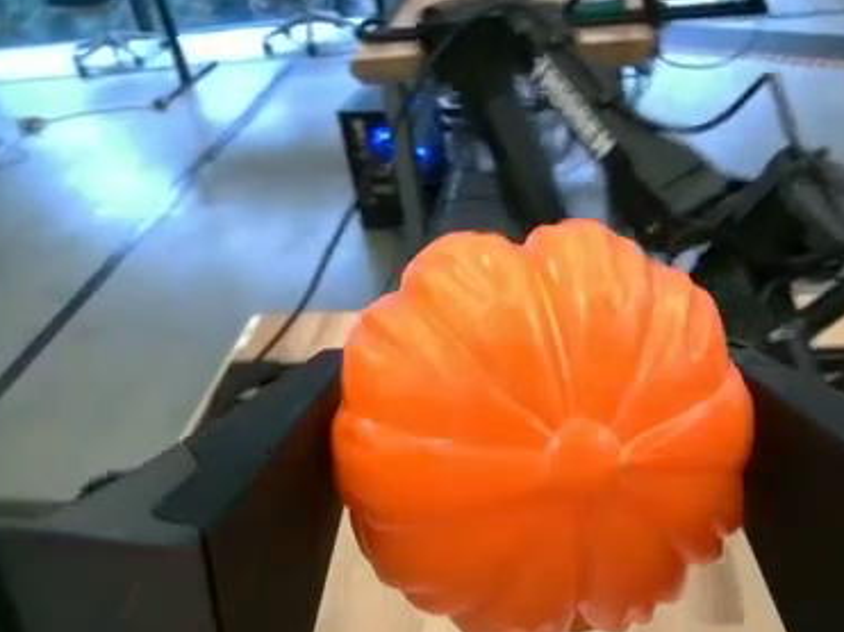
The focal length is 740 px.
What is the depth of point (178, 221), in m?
3.27
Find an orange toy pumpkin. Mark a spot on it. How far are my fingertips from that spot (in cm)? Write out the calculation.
Where the fingertips would meet: pixel (528, 382), depth ~ 11.0 cm
Orange toy pumpkin: pixel (540, 439), depth ~ 7.6 cm
Ahead = object depth - fingertip depth = 7.6 - 11.0 = -3.4 cm
Right of the fingertips ~ -0.2 cm
Down from the fingertips ~ 0.0 cm
Straight-line distance = sqrt(ahead**2 + right**2 + down**2) = sqrt((-3.4)**2 + (-0.2)**2 + 0.0**2) = 3.4 cm
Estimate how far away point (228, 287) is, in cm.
274.3
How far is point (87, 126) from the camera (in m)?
4.51
